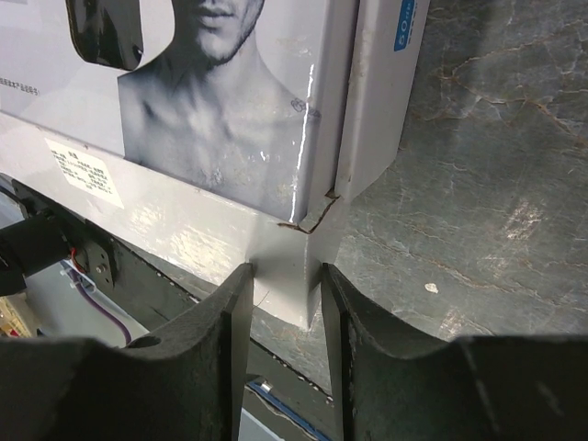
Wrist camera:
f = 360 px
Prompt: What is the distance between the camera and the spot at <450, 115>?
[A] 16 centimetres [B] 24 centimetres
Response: [A] 16 centimetres

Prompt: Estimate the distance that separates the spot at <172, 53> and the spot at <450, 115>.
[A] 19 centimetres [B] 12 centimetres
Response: [B] 12 centimetres

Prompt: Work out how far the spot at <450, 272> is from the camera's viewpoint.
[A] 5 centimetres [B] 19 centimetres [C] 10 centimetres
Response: [B] 19 centimetres

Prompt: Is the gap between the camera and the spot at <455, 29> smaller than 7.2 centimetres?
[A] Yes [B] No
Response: [B] No

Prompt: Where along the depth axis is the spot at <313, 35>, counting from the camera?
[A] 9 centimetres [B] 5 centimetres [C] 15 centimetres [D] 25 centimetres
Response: [A] 9 centimetres

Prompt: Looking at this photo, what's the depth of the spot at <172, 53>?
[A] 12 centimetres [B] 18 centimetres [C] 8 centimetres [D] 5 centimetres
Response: [A] 12 centimetres

